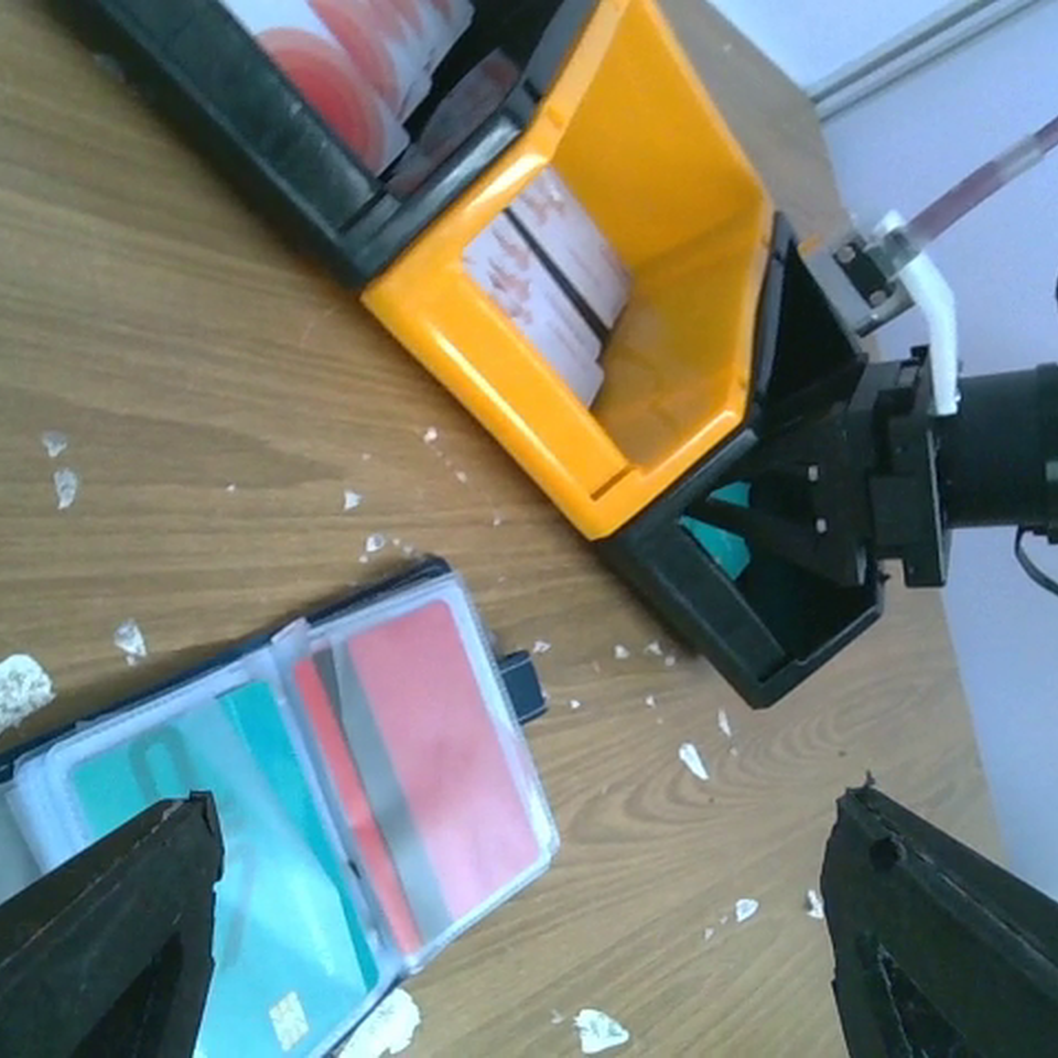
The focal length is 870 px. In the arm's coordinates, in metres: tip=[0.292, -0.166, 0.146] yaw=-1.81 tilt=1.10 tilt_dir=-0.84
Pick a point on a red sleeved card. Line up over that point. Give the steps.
Red sleeved card: at (439, 739)
Spot straight below the gripper: (46, 867)
Offset right in the image ≈ 0.096 m
Offset up in the image ≈ 0.035 m
Image right, in the arm's axes = (cos(yaw), sin(yaw)) = (cos(-1.81), sin(-1.81)) = (-0.237, -0.972)
Image up, in the arm's axes = (-sin(yaw), cos(yaw)) = (0.972, -0.237)
Move = offset right · image right + offset up · image up = 0.096 · (-0.237, -0.972) + 0.035 · (0.972, -0.237) = (0.011, -0.102) m
Target = tip + move = (0.292, -0.166) + (0.011, -0.102) = (0.303, -0.268) m
Length of the move = √(0.011² + (-0.102)²) = 0.103 m
Lined up before the move (within 0.02 m)? 0.103 ≥ 0.02, so no
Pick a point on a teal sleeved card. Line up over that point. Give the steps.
Teal sleeved card: at (188, 772)
Spot straight below the gripper: (46, 867)
Offset right in the image ≈ 0.023 m
Offset up in the image ≈ 0.020 m
Image right, in the arm's axes = (cos(yaw), sin(yaw)) = (cos(-1.81), sin(-1.81)) = (-0.237, -0.972)
Image up, in the arm's axes = (-sin(yaw), cos(yaw)) = (0.972, -0.237)
Move = offset right · image right + offset up · image up = 0.023 · (-0.237, -0.972) + 0.020 · (0.972, -0.237) = (0.014, -0.027) m
Target = tip + move = (0.292, -0.166) + (0.014, -0.027) = (0.306, -0.193) m
Length of the move = √(0.014² + (-0.027)²) = 0.030 m
Lined up before the move (within 0.02 m)? 0.030 ≥ 0.02, so no
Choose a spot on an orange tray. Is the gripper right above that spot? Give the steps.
Orange tray: at (671, 265)
Spot straight below the gripper: (46, 867)
Offset right in the image ≈ 0.206 m
Offset up in the image ≈ 0.252 m
Image right, in the arm's axes = (cos(yaw), sin(yaw)) = (cos(-1.81), sin(-1.81)) = (-0.237, -0.972)
Image up, in the arm's axes = (-sin(yaw), cos(yaw)) = (0.972, -0.237)
Move = offset right · image right + offset up · image up = 0.206 · (-0.237, -0.972) + 0.252 · (0.972, -0.237) = (0.196, -0.260) m
Target = tip + move = (0.292, -0.166) + (0.196, -0.260) = (0.488, -0.426) m
Length of the move = √(0.196² + (-0.260)²) = 0.326 m
Lined up (within 0.02 m)? 0.326 ≥ 0.02, so no
